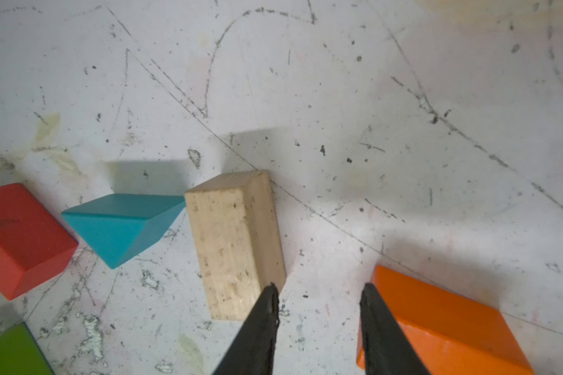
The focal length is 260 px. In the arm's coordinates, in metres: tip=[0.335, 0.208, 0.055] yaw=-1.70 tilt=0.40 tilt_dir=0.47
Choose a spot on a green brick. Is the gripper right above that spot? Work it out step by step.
Green brick: at (11, 372)
Going straight down, the gripper lands at: (335, 247)
Offset right in the image: about -0.240 m
Offset up in the image: about -0.116 m
Image right, in the arm's axes = (cos(yaw), sin(yaw)) = (cos(-1.70), sin(-1.70)) = (-0.129, -0.992)
Image up, in the arm's axes = (-sin(yaw), cos(yaw)) = (0.992, -0.129)
Move = offset right * image right + offset up * image up = -0.240 * (-0.129, -0.992) + (-0.116) * (0.992, -0.129) = (-0.084, 0.253) m
New position = tip + move = (0.335, 0.208) + (-0.084, 0.253) = (0.251, 0.461) m
Length of the move = sqrt((-0.084)^2 + 0.253^2) = 0.267 m
Lined up (within 0.02 m)? 0.267 >= 0.02, so no
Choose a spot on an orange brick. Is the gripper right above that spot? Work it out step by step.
Orange brick: at (459, 334)
Going straight down, the gripper lands at: (335, 247)
Offset right in the image: about 0.053 m
Offset up in the image: about -0.016 m
Image right, in the arm's axes = (cos(yaw), sin(yaw)) = (cos(-1.70), sin(-1.70)) = (-0.129, -0.992)
Image up, in the arm's axes = (-sin(yaw), cos(yaw)) = (0.992, -0.129)
Move = offset right * image right + offset up * image up = 0.053 * (-0.129, -0.992) + (-0.016) * (0.992, -0.129) = (-0.023, -0.051) m
New position = tip + move = (0.335, 0.208) + (-0.023, -0.051) = (0.312, 0.157) m
Length of the move = sqrt((-0.023)^2 + (-0.051)^2) = 0.056 m
Lined up (within 0.02 m)? 0.056 >= 0.02, so no
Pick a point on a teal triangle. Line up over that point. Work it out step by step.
Teal triangle: at (121, 223)
Going straight down, the gripper lands at: (335, 247)
Offset right in the image: about -0.100 m
Offset up in the image: about 0.014 m
Image right, in the arm's axes = (cos(yaw), sin(yaw)) = (cos(-1.70), sin(-1.70)) = (-0.129, -0.992)
Image up, in the arm's axes = (-sin(yaw), cos(yaw)) = (0.992, -0.129)
Move = offset right * image right + offset up * image up = -0.100 * (-0.129, -0.992) + 0.014 * (0.992, -0.129) = (0.027, 0.097) m
New position = tip + move = (0.335, 0.208) + (0.027, 0.097) = (0.362, 0.305) m
Length of the move = sqrt(0.027^2 + 0.097^2) = 0.101 m
Already lined up (within 0.02 m)? 0.101 >= 0.02, so no
